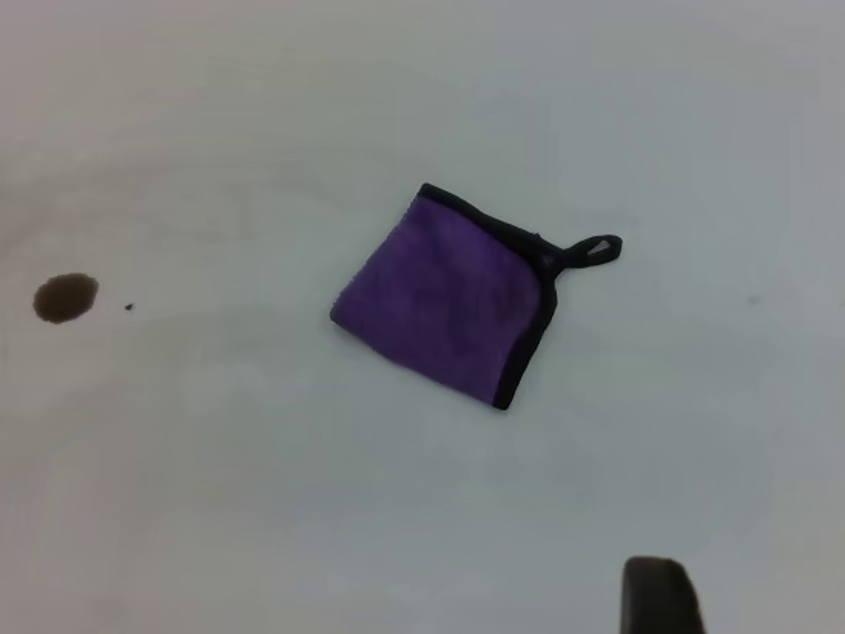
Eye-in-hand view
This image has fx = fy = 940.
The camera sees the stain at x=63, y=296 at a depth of 556 millimeters.
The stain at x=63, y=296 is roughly 34 millimeters across.
